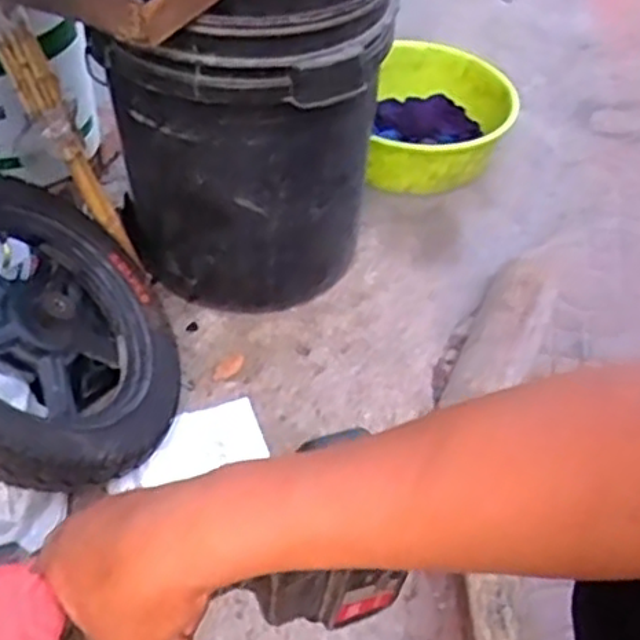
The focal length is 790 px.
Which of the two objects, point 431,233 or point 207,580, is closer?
point 207,580

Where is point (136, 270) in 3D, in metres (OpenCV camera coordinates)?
(-0.225, -0.061, 0.988)

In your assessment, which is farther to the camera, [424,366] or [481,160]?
[481,160]

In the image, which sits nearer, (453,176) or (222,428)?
(222,428)

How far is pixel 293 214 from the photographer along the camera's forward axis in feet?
3.17

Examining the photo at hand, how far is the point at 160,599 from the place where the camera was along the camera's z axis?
1.174 ft

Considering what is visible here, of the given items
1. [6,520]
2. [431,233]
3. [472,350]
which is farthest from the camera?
[431,233]

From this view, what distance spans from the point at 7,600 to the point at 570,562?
26.8cm

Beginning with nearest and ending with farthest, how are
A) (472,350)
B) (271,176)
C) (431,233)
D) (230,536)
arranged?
(230,536)
(271,176)
(472,350)
(431,233)

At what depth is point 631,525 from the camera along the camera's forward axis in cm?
31.5

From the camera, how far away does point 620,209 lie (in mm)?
1374

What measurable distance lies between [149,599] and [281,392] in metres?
0.63

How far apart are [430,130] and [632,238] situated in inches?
15.45

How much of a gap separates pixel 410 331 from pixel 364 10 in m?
0.43

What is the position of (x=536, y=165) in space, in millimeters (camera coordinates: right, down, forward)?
(399, -284, 1458)

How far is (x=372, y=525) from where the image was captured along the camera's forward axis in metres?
0.34

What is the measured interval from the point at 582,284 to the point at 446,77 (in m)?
0.46

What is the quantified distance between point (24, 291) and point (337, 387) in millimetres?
385

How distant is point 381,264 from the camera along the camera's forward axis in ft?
3.82

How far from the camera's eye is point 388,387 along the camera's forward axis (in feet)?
3.33

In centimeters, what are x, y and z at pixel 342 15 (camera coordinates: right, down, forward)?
(2.3, -30.7, 80.9)

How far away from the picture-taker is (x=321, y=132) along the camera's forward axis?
0.89 meters

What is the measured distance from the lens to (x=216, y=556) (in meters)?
0.34
